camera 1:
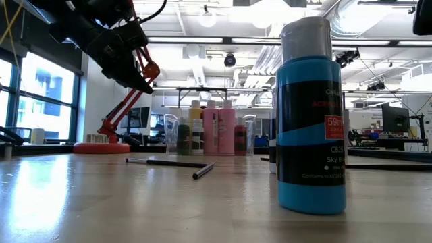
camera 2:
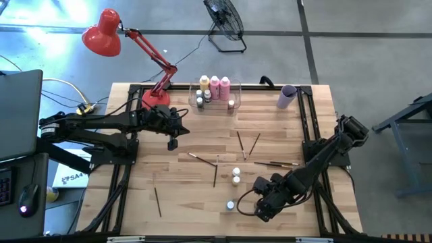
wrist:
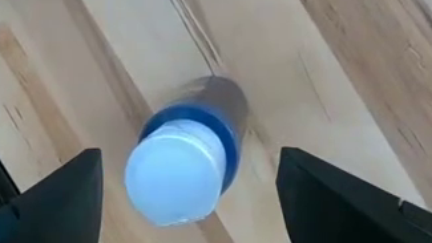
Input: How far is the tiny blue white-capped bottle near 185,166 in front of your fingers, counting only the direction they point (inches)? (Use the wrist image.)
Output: The tiny blue white-capped bottle near 185,166 is 0.2 in ahead.
